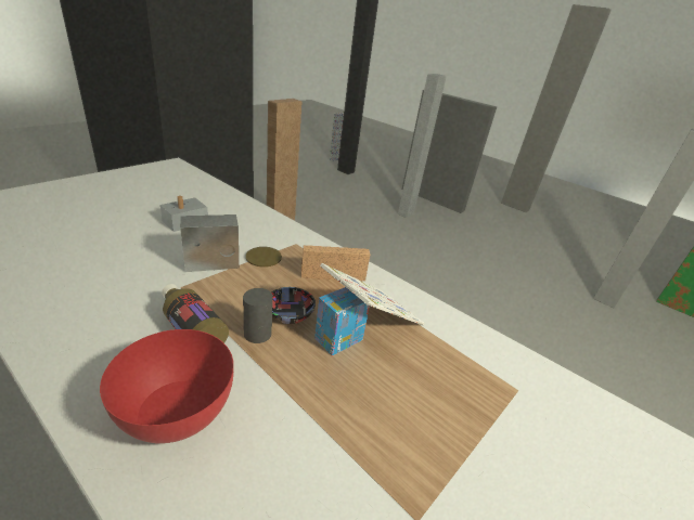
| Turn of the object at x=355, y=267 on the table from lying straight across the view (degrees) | 5 |
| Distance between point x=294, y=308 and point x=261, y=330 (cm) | 12 |
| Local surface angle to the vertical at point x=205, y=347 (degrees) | 12 |
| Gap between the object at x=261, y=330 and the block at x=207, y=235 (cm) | 20 |
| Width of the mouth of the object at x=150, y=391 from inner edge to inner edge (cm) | 17 |
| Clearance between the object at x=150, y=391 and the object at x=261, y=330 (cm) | 9 |
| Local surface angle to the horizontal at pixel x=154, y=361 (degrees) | 67 |
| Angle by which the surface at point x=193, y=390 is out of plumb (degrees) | 90 |
